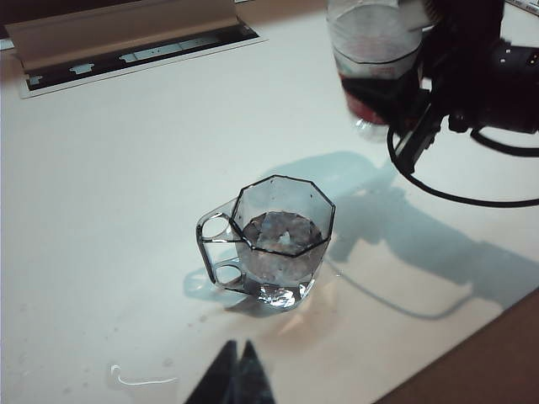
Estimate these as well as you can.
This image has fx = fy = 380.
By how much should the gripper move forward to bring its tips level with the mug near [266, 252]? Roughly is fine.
around 16 cm
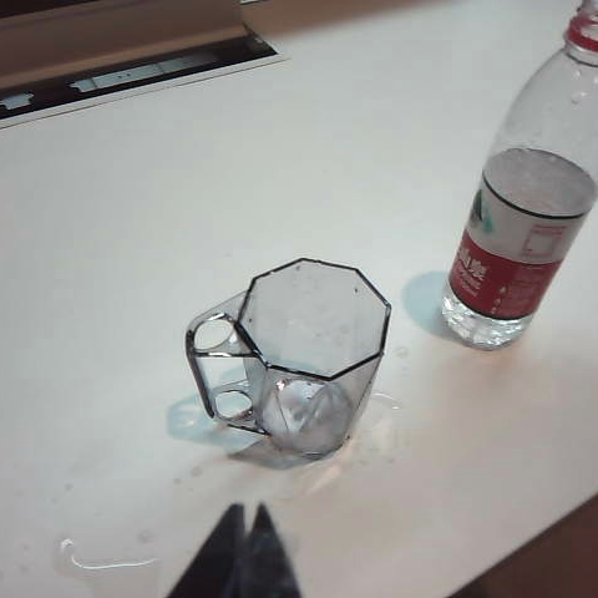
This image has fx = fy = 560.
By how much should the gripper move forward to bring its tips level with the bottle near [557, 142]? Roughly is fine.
around 23 cm
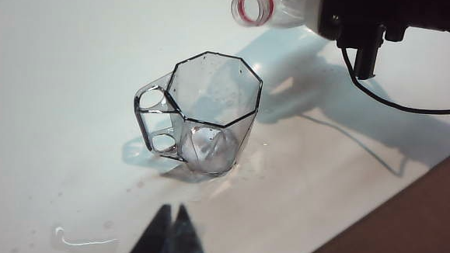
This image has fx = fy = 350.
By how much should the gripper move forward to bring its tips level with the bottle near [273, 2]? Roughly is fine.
around 22 cm
